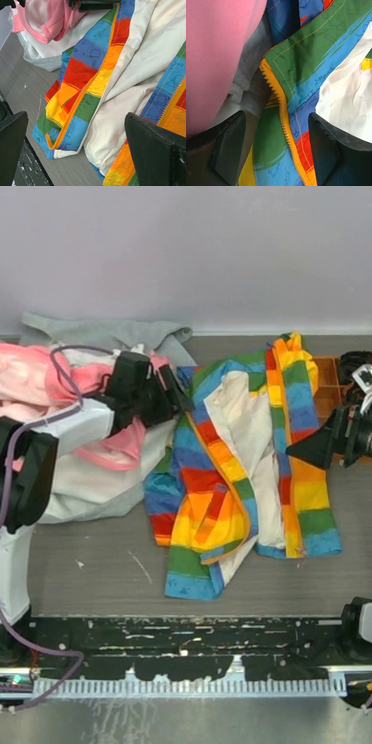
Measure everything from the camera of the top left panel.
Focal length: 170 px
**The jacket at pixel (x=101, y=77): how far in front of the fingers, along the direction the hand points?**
14.4 cm

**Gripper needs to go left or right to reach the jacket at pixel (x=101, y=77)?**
right

